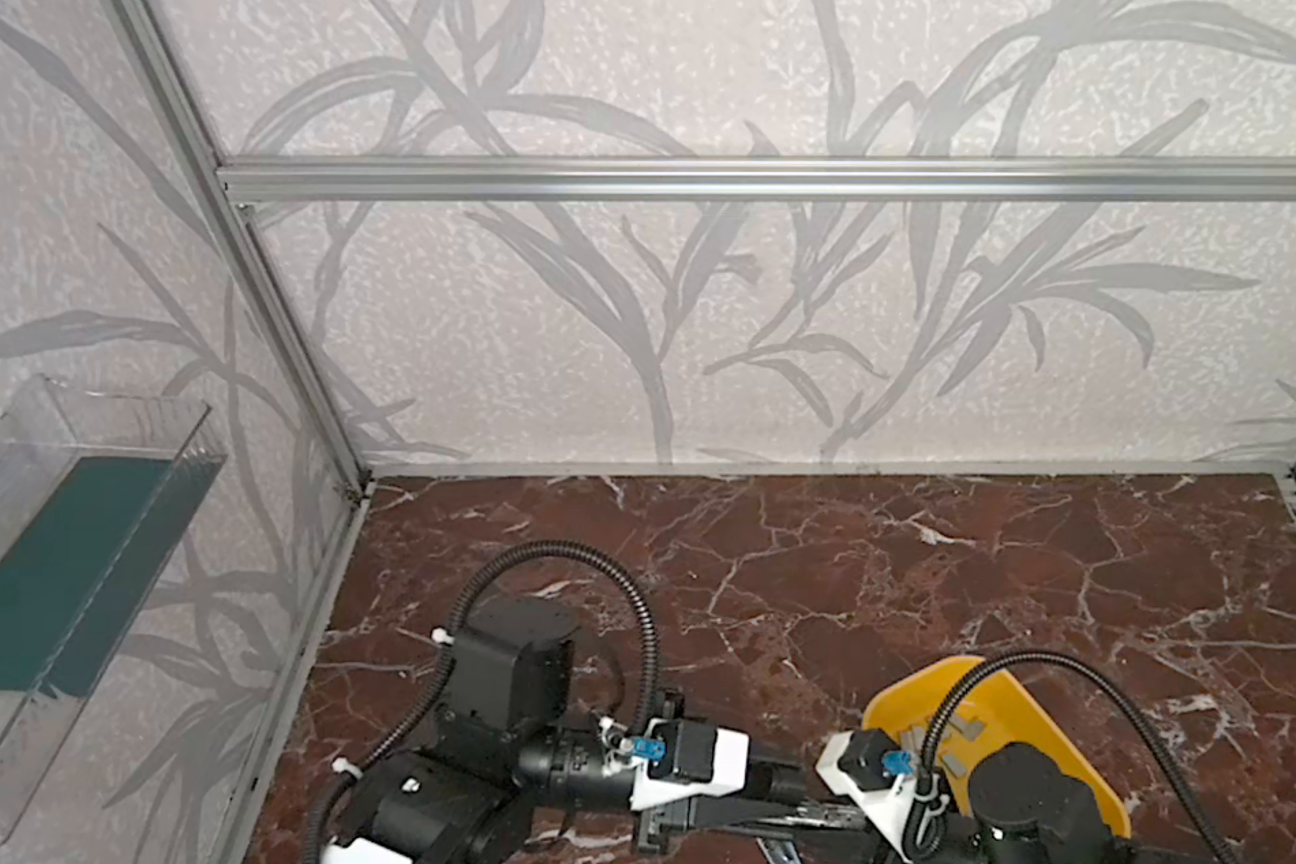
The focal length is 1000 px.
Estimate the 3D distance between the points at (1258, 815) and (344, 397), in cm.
108.8
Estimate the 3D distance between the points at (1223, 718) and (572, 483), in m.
0.78
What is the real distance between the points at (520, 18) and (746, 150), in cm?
22.8
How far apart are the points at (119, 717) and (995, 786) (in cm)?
74.3
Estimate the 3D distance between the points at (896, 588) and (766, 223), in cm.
41.6
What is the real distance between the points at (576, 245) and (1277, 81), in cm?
68.7
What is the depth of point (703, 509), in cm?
120.1
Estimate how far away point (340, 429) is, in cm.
120.1
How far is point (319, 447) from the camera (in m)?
1.19
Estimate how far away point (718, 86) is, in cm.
91.8
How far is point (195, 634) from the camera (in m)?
0.97
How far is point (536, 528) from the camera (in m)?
1.18
